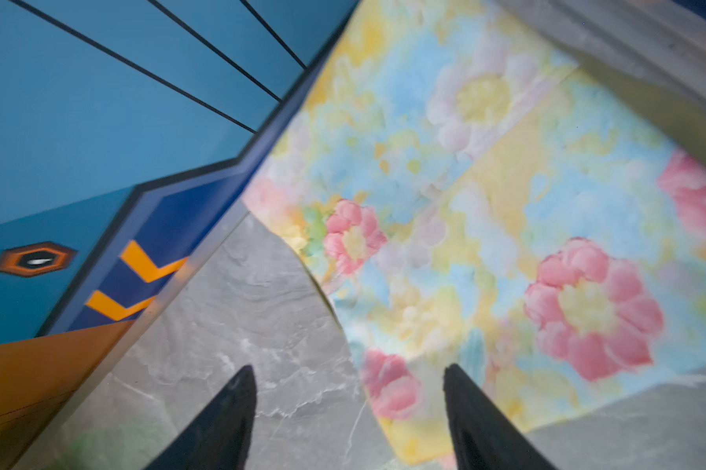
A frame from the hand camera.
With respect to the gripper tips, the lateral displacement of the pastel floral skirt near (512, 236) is 8.0 centimetres to the right.
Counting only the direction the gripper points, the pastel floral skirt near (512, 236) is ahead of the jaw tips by 5.0 centimetres.
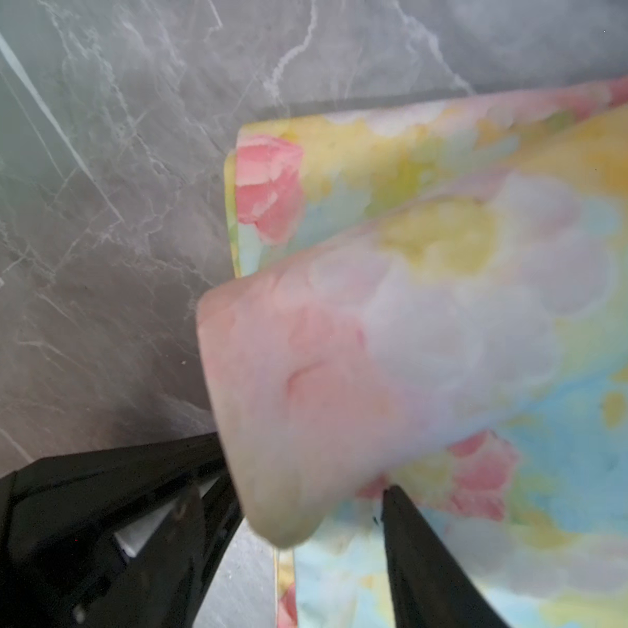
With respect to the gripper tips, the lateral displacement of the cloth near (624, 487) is 8.1 centimetres to the right.
